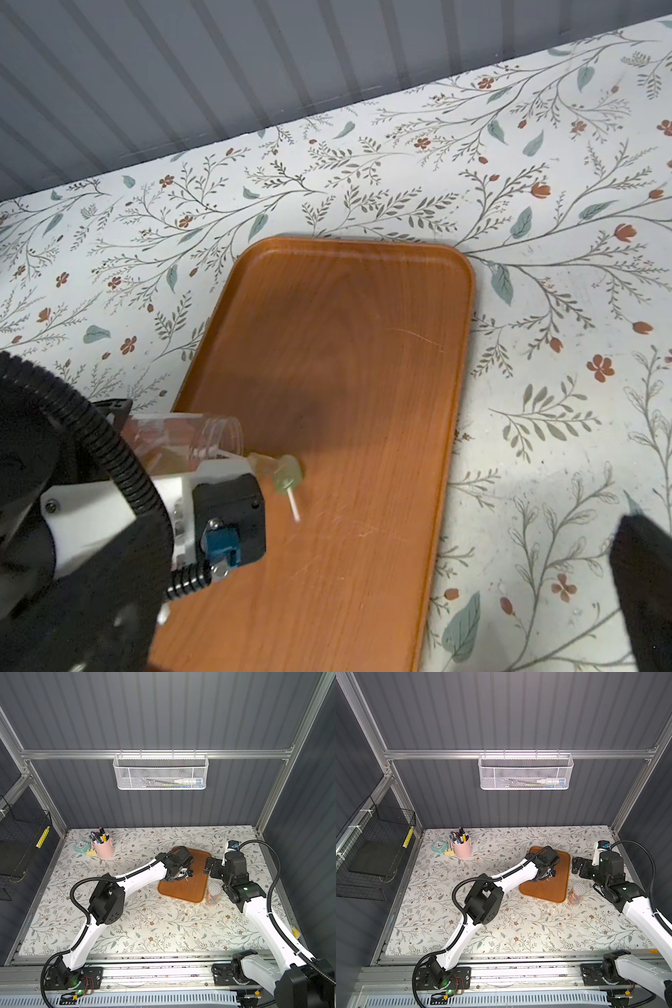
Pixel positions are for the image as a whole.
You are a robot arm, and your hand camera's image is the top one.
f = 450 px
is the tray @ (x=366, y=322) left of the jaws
yes
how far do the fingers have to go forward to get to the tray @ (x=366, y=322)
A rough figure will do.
I'd say 25 cm.
